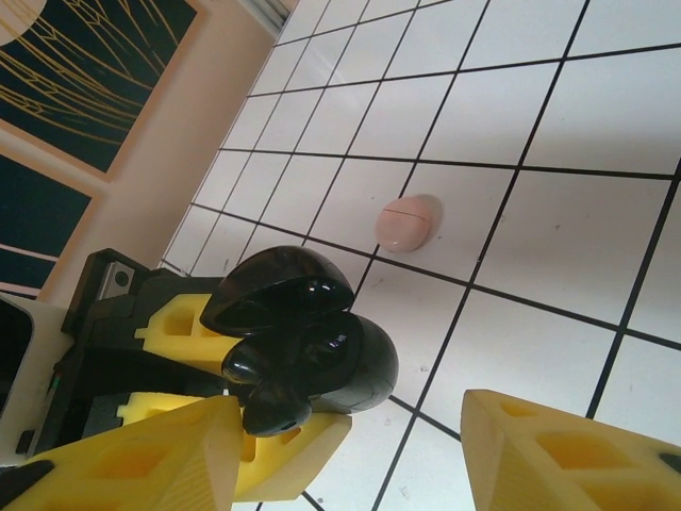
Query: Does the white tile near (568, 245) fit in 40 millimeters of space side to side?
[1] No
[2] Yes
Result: 1
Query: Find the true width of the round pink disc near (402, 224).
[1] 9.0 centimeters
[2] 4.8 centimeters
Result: 2
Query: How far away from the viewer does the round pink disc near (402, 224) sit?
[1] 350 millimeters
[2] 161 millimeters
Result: 1
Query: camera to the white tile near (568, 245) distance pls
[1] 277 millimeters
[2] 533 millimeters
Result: 1
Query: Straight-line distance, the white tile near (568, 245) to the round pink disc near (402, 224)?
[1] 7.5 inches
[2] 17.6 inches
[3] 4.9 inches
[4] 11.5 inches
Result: 3
